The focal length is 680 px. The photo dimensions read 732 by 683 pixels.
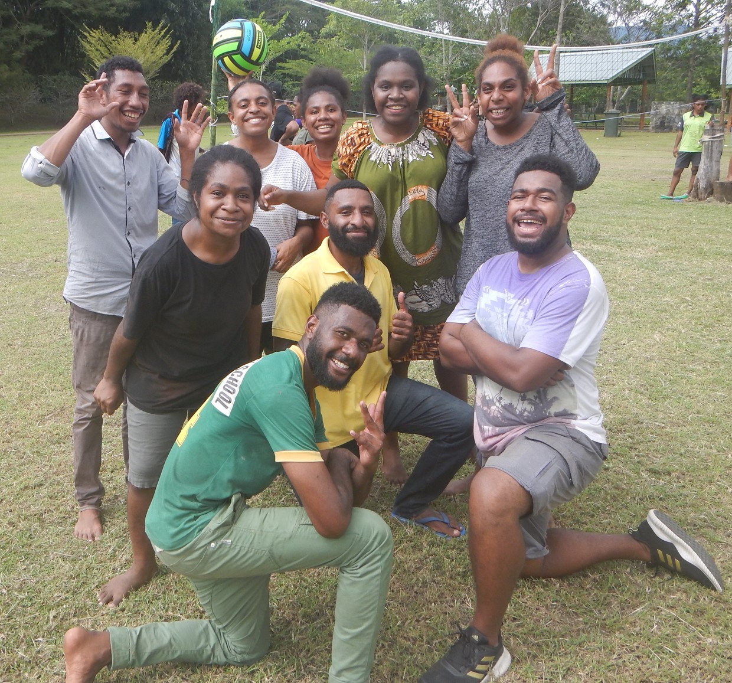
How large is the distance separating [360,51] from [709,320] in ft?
125

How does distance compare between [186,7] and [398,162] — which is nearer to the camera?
[398,162]

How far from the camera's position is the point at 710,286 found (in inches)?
285

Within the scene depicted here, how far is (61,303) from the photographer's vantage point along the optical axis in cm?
677

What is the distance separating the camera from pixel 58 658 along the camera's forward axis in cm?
255

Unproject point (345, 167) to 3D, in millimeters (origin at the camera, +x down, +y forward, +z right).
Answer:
(-881, 3447, -106)

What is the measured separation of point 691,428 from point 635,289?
3.14 metres

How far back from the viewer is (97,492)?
3.47 meters

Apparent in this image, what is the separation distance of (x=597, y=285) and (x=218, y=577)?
1.76 m

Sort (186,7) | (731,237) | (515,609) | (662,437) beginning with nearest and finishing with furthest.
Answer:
(515,609), (662,437), (731,237), (186,7)

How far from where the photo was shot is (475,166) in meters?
3.21

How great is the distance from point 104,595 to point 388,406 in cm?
149

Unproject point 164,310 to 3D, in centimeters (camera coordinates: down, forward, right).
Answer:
(-12, 274, -81)

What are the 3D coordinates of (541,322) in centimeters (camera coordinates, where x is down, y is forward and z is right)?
(-7, 261, 67)

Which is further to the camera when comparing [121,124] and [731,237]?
[731,237]

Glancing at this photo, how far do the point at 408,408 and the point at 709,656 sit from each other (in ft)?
5.12

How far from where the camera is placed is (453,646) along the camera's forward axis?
2521 mm

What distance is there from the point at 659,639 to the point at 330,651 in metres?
1.28

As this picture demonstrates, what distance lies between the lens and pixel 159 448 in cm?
294

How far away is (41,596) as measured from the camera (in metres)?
2.88

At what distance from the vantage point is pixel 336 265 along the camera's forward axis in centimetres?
316

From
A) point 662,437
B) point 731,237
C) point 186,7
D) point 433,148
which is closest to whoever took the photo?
point 433,148
